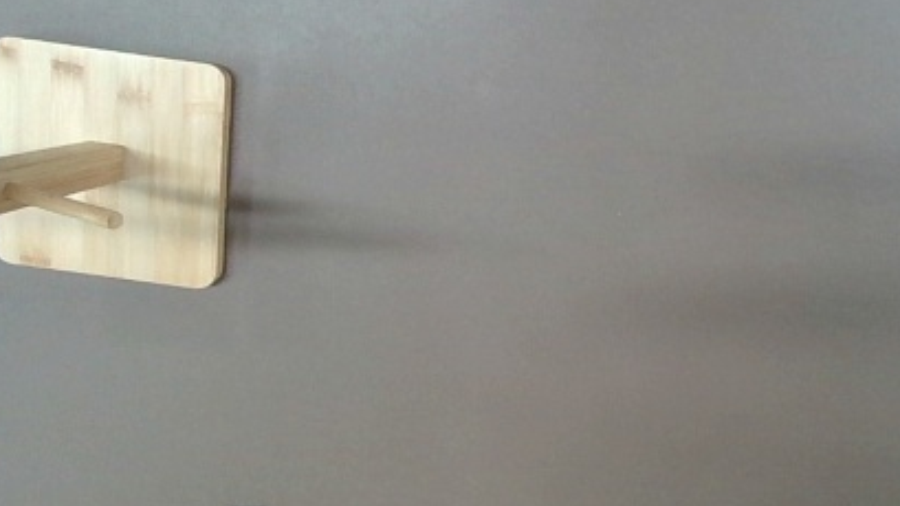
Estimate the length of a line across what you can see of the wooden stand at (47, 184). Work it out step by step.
True size ≈ 15.8 cm
Edges: (39, 264), (63, 45)
Size in pixels = √((63 − 39)² + (264 − 45)²) = 220 px
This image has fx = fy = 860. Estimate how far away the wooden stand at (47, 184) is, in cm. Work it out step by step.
Depth = focal length × true size ÷ size in pixels = 860 × 15.8 ÷ 220 = 61.8 cm
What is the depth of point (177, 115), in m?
0.588
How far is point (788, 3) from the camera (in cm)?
58.2
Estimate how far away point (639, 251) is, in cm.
61.8
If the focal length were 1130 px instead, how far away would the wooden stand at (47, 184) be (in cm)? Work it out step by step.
Depth = focal length × true size ÷ size in pixels = 1130 × 15.8 ÷ 220 = 81.2 cm
